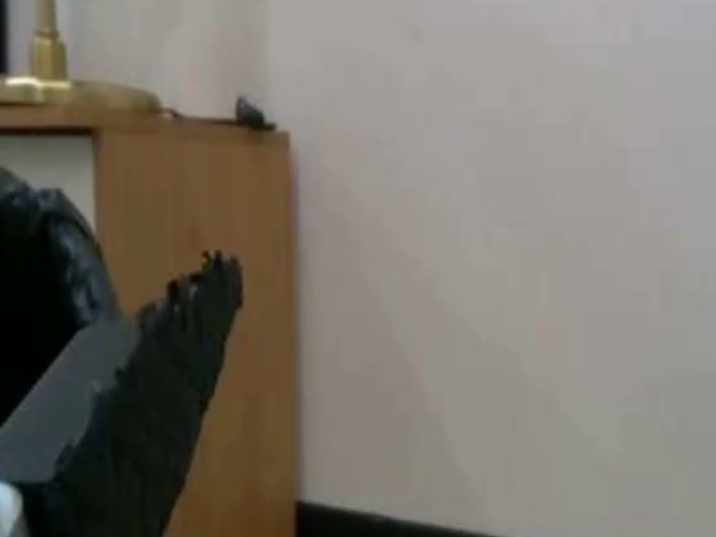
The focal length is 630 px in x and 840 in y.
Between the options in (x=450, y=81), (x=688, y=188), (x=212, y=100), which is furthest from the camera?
(x=212, y=100)

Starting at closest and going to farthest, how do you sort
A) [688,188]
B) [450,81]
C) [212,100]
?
[688,188] < [450,81] < [212,100]

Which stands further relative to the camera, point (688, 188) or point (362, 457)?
point (362, 457)

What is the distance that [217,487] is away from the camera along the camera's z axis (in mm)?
728

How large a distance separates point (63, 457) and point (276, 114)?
835 millimetres

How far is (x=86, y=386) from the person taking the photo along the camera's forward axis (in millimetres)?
85

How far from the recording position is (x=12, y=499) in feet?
0.236

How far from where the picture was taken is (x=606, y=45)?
702 millimetres

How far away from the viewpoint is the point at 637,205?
2.287 ft

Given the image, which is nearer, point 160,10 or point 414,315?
point 414,315

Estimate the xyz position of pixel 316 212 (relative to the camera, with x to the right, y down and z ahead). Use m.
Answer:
(-0.053, -0.057, 0.872)

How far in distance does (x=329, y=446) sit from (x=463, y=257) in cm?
28.2

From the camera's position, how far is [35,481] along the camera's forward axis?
2.86 inches

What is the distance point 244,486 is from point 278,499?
0.081 metres

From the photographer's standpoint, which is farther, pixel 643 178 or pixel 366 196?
pixel 366 196

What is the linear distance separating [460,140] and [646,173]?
22.8cm

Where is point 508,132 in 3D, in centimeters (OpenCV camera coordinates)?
(18.7, -12.7, 75.7)

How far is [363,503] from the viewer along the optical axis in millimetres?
871

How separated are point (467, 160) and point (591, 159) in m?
0.153

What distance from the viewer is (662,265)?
0.688 meters

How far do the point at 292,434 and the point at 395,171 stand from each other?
305 mm

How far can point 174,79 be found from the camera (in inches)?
37.61

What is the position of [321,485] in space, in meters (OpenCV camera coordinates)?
(-0.049, 0.231, 0.896)
